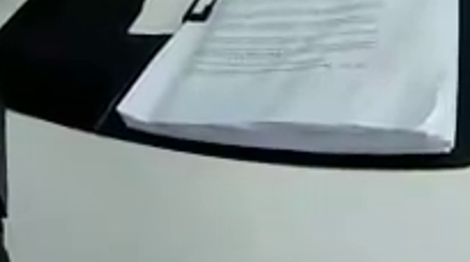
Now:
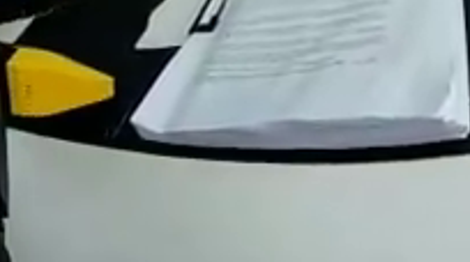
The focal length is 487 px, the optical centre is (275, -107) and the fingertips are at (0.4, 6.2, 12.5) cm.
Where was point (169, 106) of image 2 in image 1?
[156, 97]
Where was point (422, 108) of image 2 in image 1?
[407, 119]
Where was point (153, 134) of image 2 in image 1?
[139, 124]
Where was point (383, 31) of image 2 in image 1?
[375, 35]
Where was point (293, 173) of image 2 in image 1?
[280, 173]
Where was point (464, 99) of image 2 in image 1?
[450, 113]
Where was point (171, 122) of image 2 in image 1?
[157, 113]
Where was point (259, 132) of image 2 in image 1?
[244, 129]
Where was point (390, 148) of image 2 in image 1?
[375, 156]
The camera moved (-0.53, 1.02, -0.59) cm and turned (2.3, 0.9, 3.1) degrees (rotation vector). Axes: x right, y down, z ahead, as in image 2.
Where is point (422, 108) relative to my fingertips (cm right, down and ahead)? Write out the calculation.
Same point in image 1: (407, 119)
Lens distortion: large, but it mostly cancels out here
Corrected for the turn = (407, 119) rotated by (-2.3, -0.9, -3.1) degrees = (414, 135)
Parallax in y = 135 − 108 = 27 px
Pixels from centre = 135 − (-107) = 242 px
Depth = (focal length × move down − pixels from centre × move ahead) / parallax = (487 × 1.02 − 242 × (-0.59)) / 27 = (496.74 − (-142.78)) / 27 = 639.52 / 27 = 23.7 cm
Right of the camera ≈ 8.0 cm
Down from the camera ≈ 11.6 cm
Offset = (right, down, depth) − fingertips = (8.0, 11.6, 23.7) − (0.4, 6.2, 12.5) = (7.6, 5.4, 11.2) cm
Between the fingers? no
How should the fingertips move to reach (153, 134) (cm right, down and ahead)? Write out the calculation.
Same point in image 1: (139, 124)
Lens distortion: large, but it mostly cancels out here
Corrected for the turn = (139, 124) rotated by (-2.3, -0.9, -3.1) degrees = (141, 157)
Parallax in y = 157 − 134 = 23 px
Pixels from centre = 157 − (-107) = 264 px
Depth = (focal length × move down − pixels from centre × move ahead) / parallax = (487 × 1.02 − 264 × (-0.59)) / 23 = (496.74 − (-155.76)) / 23 = 652.5 / 23 = 28.4 cm
Right of the camera ≈ -8.0 cm
Down from the camera ≈ 15.8 cm
Offset = (right, down, depth) − fingertips = (-8.0, 15.8, 28.4) − (0.4, 6.2, 12.5) = (-8.4, 9.6, 15.9) cm
Between the fingers? no
